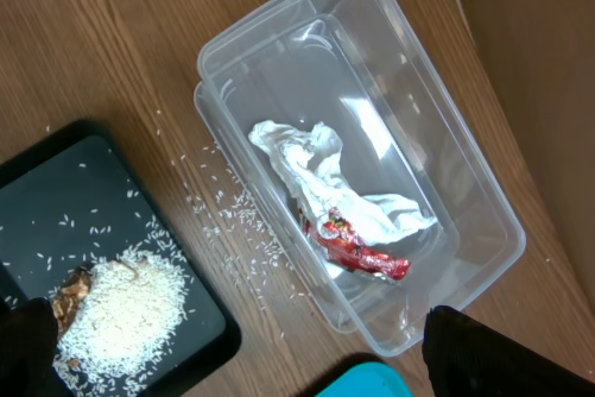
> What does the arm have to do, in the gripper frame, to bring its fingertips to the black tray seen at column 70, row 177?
left by 17.2 centimetres / down by 9.0 centimetres / forward by 27.5 centimetres
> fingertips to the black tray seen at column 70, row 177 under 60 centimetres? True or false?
true
